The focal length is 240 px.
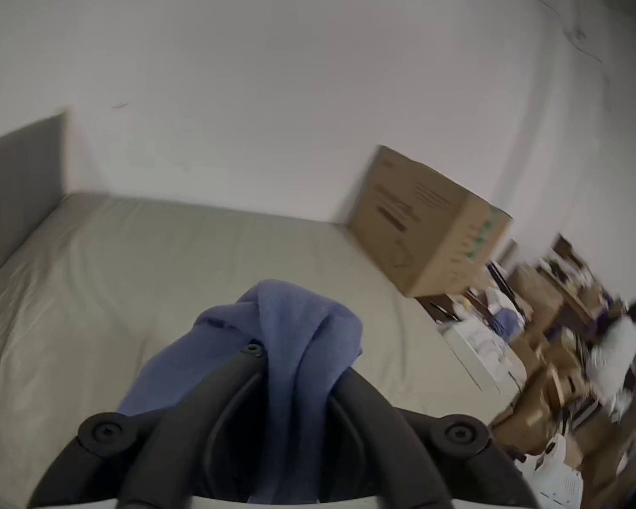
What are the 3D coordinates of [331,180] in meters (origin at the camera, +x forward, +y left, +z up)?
(1.183, -0.073, 0.368)

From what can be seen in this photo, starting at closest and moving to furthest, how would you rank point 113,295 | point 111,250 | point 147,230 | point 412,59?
point 113,295 → point 111,250 → point 147,230 → point 412,59

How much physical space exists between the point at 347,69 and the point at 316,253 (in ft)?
2.763

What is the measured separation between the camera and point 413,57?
0.884 m

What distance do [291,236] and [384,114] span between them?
750mm

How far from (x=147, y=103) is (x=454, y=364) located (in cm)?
152.0

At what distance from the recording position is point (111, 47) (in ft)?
1.443

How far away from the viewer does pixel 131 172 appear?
783 millimetres

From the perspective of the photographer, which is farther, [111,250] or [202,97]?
[202,97]

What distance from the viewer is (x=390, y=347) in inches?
29.50

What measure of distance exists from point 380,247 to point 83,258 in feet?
3.727

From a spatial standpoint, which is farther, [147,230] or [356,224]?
[356,224]

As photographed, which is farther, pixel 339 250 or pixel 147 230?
pixel 339 250

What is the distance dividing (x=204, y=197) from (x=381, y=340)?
0.933 meters

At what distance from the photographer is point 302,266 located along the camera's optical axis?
0.946 metres

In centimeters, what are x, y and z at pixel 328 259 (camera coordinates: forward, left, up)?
(106.3, -4.8, -2.2)

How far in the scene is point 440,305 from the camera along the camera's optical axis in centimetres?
104.6

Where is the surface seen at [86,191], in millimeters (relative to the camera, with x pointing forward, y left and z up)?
(718, 1010, 254)

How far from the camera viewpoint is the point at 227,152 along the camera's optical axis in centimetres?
93.1

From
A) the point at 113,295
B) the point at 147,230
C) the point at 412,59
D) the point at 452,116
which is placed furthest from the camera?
the point at 452,116

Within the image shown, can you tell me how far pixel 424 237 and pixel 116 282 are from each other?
40.67 inches

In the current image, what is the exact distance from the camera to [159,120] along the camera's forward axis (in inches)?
28.40

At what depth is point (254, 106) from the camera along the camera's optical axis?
33.61 inches
